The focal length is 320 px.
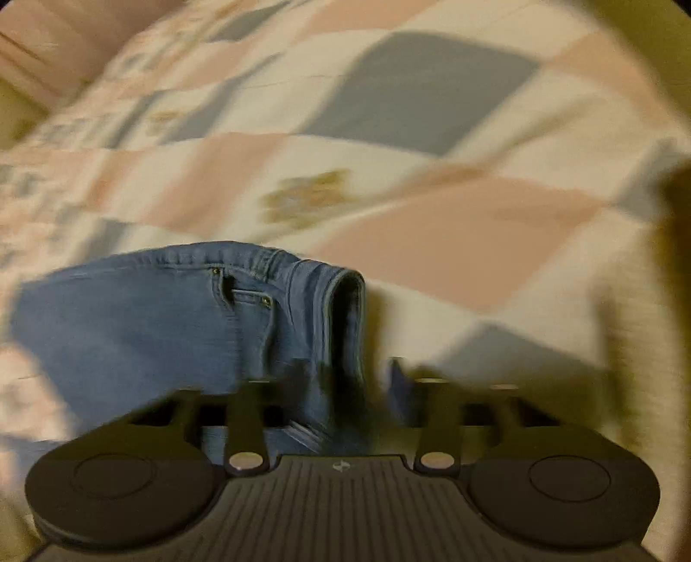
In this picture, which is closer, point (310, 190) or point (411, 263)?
point (411, 263)

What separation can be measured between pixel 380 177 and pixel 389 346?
0.13m

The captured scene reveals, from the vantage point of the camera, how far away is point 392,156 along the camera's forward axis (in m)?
0.24

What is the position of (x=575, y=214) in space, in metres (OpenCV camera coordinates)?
(0.169, -0.055, 0.183)

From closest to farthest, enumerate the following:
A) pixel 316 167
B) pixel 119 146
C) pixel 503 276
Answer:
pixel 503 276 → pixel 316 167 → pixel 119 146

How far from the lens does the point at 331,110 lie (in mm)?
262

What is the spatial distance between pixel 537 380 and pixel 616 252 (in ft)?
0.37

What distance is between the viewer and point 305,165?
0.890 ft

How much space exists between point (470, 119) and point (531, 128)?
5.2 centimetres

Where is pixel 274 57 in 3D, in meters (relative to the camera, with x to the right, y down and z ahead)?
(-0.077, -0.272, 0.298)

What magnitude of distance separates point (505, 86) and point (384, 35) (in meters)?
0.12

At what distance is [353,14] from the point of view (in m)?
0.25

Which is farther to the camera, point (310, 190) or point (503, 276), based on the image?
point (310, 190)

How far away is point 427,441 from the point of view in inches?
2.51

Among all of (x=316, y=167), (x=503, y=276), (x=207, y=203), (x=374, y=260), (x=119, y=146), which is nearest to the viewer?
(x=503, y=276)

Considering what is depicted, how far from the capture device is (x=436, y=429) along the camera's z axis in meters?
0.07

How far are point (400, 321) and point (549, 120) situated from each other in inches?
8.14

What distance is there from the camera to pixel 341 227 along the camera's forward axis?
9.63 inches

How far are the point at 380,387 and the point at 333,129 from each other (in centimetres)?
21.8

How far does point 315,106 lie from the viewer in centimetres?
26.9

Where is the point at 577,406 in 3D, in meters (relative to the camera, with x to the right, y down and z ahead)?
(0.152, 0.074, 0.156)

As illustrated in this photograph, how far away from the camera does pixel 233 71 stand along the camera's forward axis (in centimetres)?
36.7

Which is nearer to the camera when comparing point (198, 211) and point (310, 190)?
point (310, 190)
